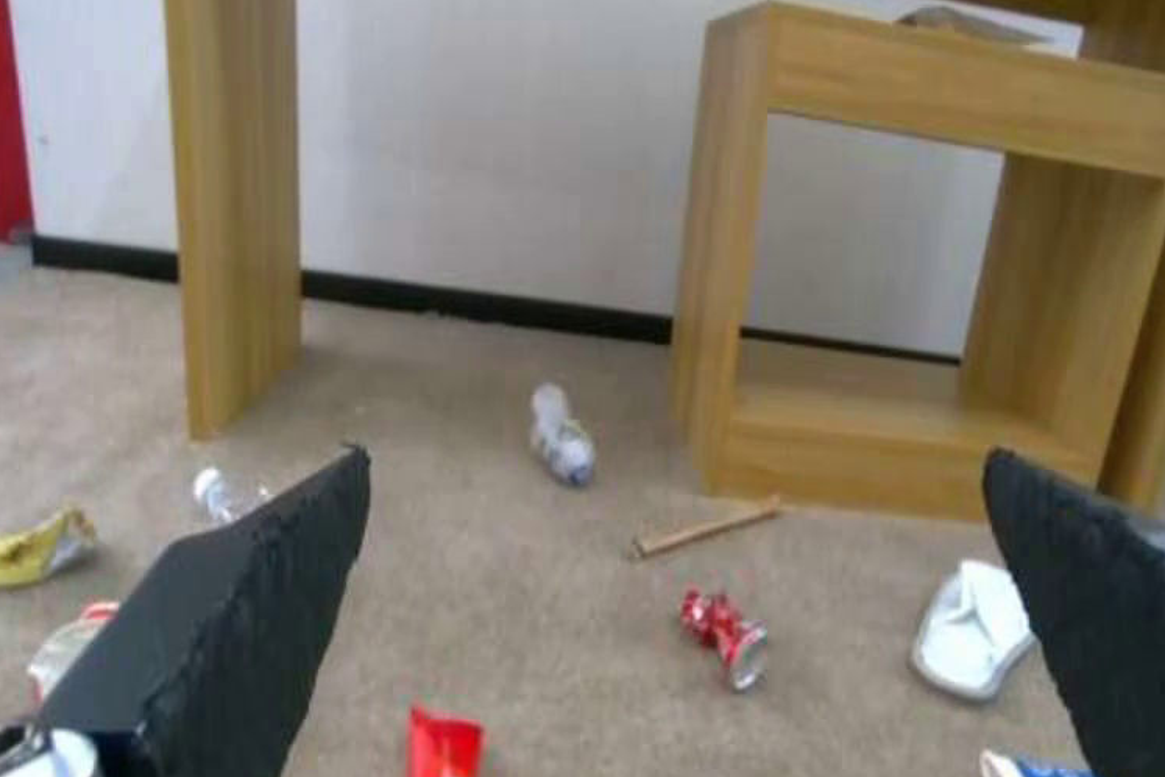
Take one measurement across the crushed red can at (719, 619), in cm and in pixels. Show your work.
Actual size ≈ 10.1 cm
Endpoints: (696, 588), (761, 676)
Size in pixels = √((761 - 696)² + (676 - 588)²) = 109 px
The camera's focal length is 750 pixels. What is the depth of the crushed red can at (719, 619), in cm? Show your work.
Distance = focal length × actual size / size in pixels = 750 × 10.1 / 109 = 69.5 cm
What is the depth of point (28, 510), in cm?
76.9
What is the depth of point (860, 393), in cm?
117.6
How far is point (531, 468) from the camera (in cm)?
101.9
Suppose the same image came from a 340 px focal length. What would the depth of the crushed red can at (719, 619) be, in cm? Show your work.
Distance = focal length × actual size / size in pixels = 340 × 10.1 / 109 = 31.5 cm
